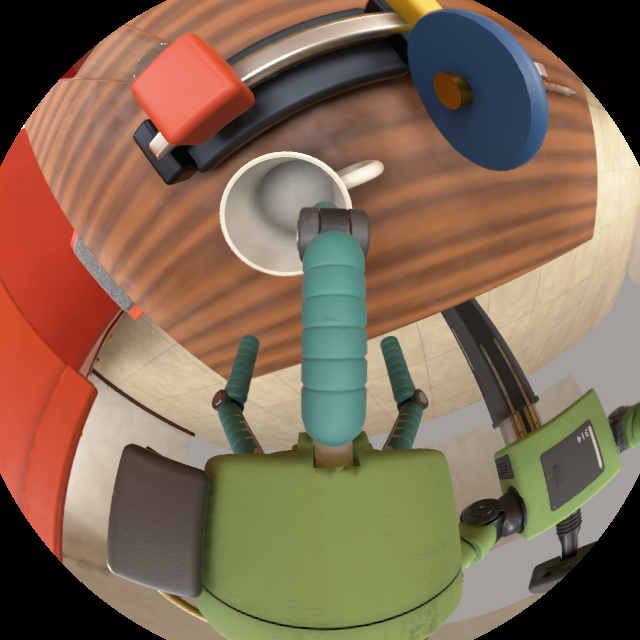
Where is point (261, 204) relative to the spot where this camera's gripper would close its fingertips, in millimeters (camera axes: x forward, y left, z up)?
(66, 63, 115)

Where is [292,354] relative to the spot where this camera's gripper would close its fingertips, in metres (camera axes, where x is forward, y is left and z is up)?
(0.242, 0.050, -0.068)

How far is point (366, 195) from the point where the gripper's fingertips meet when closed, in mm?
150

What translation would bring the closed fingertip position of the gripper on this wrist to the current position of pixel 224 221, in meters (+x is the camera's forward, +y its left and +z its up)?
(-0.005, 0.066, 0.061)

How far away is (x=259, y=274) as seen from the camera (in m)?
0.263

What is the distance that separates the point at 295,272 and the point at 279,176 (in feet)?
0.368

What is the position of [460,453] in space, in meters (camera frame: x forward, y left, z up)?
(3.614, -3.343, -3.177)

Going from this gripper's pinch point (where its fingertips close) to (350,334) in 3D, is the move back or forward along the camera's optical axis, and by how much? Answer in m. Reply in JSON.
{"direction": "back", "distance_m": 0.092}

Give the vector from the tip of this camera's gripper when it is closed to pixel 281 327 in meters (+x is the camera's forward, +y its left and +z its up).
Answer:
(0.197, 0.061, -0.018)

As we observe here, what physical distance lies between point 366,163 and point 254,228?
112mm

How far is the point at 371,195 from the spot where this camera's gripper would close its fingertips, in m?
0.152

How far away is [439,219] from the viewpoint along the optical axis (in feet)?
0.686

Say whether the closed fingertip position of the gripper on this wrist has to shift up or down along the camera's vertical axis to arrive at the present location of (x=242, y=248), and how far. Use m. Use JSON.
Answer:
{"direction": "up", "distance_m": 0.047}

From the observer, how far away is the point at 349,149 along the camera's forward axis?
163mm

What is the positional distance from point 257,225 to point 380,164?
0.401 feet

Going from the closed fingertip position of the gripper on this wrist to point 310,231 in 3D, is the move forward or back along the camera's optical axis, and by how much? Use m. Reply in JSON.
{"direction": "back", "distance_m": 0.088}

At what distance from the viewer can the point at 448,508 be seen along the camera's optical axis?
0.096 ft

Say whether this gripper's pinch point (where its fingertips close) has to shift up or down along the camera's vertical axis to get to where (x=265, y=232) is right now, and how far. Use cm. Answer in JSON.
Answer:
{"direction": "up", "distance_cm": 7.8}

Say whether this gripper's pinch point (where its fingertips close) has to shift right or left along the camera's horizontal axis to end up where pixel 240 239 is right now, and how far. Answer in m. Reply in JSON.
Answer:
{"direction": "left", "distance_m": 0.062}

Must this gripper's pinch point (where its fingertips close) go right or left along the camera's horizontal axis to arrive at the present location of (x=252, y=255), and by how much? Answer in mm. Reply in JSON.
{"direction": "left", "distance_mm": 53}
